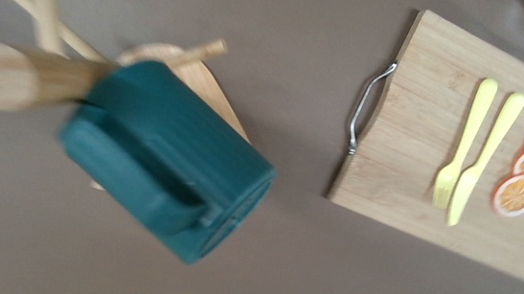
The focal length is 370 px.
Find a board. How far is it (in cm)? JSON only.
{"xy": [411, 136], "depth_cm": 43.9}
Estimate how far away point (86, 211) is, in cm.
44.4
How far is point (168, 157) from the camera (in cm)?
17.9
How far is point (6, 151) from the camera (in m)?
0.42
